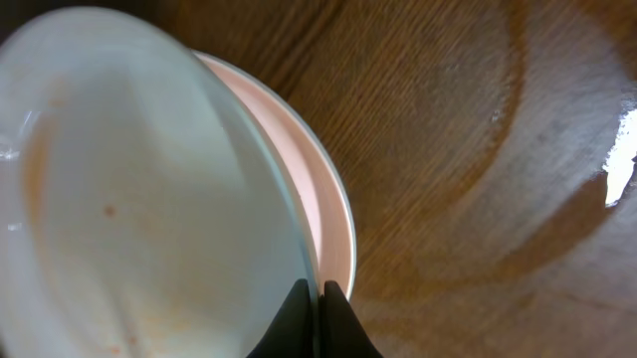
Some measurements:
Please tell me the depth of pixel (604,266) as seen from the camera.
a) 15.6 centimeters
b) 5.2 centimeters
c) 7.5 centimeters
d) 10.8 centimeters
a
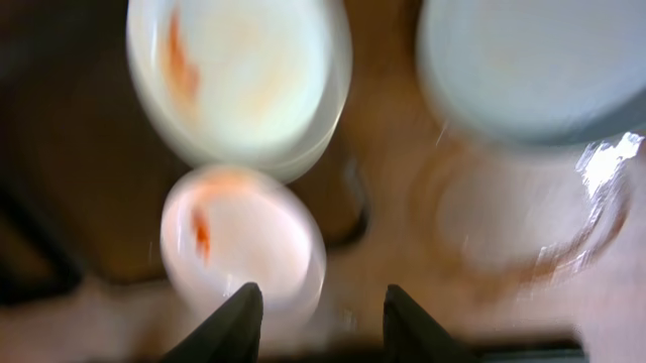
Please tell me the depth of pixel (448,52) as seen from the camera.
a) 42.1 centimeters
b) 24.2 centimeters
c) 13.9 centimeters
b
